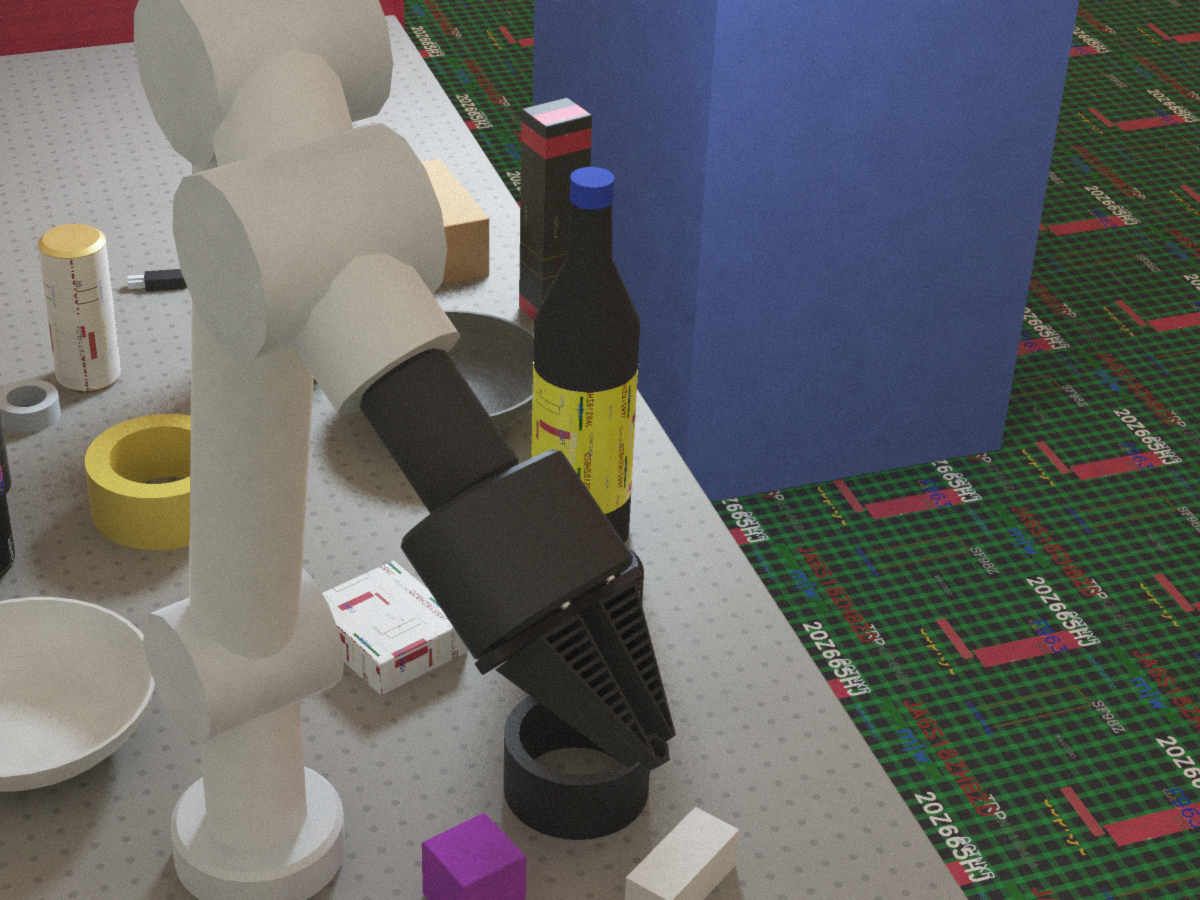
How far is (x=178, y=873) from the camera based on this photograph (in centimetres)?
128.9

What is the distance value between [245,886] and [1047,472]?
2.264 meters

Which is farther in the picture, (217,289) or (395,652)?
(395,652)

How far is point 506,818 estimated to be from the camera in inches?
53.09

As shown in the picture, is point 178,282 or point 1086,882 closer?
point 178,282

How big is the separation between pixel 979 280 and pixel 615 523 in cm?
170.0

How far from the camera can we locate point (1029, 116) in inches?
118.23

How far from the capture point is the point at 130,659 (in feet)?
4.663

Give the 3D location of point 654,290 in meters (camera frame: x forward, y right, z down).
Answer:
(3.155, 0.082, -0.240)

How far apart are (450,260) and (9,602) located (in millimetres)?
592

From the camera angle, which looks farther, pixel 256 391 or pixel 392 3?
pixel 392 3

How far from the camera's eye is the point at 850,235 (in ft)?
9.892

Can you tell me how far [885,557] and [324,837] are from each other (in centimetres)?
193.2

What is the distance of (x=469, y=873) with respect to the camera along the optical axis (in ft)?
4.090

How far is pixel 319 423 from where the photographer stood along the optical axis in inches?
67.31

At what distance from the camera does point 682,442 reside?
314.6 cm

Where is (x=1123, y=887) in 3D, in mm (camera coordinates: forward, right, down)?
(2586, 646, 540)
